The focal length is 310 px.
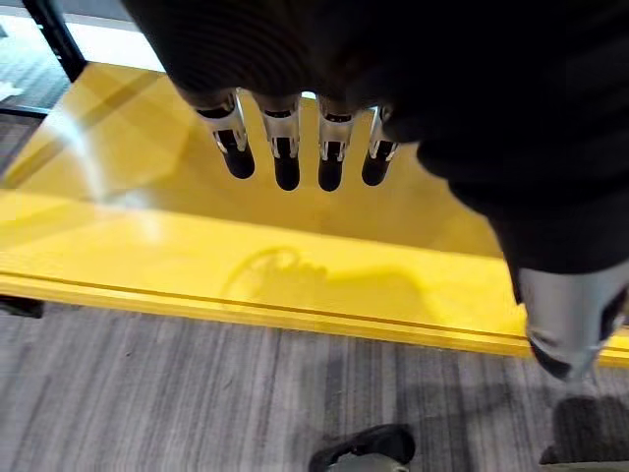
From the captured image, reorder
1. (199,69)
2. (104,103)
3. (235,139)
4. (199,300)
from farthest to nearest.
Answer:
1. (104,103)
2. (199,300)
3. (235,139)
4. (199,69)

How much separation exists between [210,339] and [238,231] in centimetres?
27.7

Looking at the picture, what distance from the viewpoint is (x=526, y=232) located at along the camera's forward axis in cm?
6.8

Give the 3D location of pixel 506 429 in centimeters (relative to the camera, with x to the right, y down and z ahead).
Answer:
(32.8, 30.8, 54.3)

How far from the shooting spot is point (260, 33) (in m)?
0.06

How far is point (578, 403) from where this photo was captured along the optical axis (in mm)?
569

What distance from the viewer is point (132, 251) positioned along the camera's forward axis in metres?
0.37

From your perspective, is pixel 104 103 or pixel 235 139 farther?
pixel 104 103

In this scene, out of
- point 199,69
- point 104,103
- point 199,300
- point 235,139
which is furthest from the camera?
point 104,103

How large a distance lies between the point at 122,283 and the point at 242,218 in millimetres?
156

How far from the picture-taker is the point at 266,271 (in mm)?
376

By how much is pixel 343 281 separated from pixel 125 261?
0.26 meters

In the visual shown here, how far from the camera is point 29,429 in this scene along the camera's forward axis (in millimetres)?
497

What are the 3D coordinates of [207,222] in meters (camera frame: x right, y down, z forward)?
(-0.145, -0.041, 0.397)

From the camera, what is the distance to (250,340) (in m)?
0.58

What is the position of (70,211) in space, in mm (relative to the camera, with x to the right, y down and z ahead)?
(-312, -54, 385)

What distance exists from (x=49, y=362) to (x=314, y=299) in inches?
20.28

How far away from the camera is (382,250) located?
410mm

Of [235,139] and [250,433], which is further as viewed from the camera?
[250,433]

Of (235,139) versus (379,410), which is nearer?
(235,139)

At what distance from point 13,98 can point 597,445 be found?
1.49m

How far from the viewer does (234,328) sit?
0.59 m

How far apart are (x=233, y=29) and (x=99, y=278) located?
37.9cm
